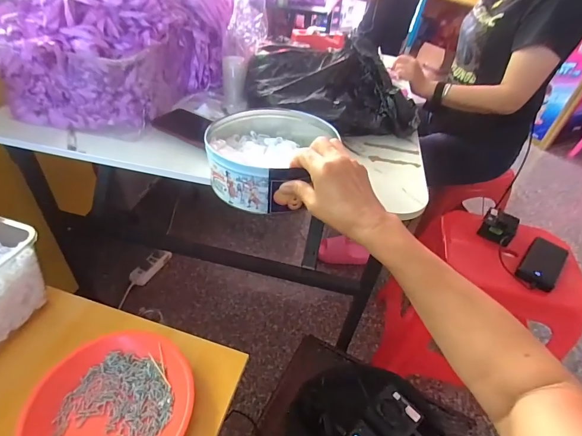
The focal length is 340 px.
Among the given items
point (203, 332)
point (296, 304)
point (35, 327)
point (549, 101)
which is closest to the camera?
point (35, 327)

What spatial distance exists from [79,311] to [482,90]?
1.027 meters

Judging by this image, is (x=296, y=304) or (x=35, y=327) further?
(x=296, y=304)

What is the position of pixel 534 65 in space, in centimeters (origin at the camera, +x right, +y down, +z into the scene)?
(58.1, -36.5, 83.3)

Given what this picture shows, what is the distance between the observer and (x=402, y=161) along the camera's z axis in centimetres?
61.8

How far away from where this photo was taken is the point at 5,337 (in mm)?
465

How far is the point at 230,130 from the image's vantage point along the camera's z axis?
1.875ft

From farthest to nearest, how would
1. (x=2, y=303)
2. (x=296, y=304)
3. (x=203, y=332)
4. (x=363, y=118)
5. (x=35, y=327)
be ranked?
(x=296, y=304) → (x=203, y=332) → (x=363, y=118) → (x=35, y=327) → (x=2, y=303)

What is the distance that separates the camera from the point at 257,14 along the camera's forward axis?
2.123 ft

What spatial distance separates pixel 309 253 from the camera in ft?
2.216

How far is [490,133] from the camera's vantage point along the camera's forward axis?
1.051 m

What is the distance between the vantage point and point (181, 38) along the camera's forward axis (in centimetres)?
62.9

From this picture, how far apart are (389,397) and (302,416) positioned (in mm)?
161

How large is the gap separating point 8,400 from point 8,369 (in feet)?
0.133

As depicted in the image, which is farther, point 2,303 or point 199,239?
point 199,239

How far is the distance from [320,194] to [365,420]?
455 mm

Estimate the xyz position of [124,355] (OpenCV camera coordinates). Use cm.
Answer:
(-23.4, 19.4, 46.8)

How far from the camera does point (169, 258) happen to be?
1.246 metres

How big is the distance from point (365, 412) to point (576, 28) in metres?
0.989

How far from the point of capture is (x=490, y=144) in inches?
41.77

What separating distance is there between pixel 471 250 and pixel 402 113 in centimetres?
38.0

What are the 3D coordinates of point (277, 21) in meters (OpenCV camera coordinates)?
(-0.080, -1.167, 2.008)

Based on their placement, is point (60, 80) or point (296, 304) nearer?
point (60, 80)
